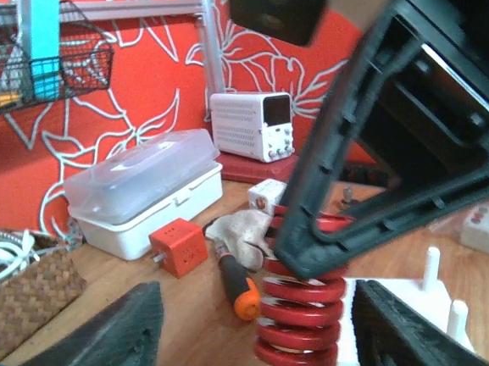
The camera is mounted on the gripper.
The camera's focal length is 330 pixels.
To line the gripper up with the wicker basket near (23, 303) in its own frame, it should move 28.2cm left and 23.3cm down.
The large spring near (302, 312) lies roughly 1.7cm from the fingertips.
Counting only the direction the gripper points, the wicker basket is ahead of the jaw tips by 21.7cm.
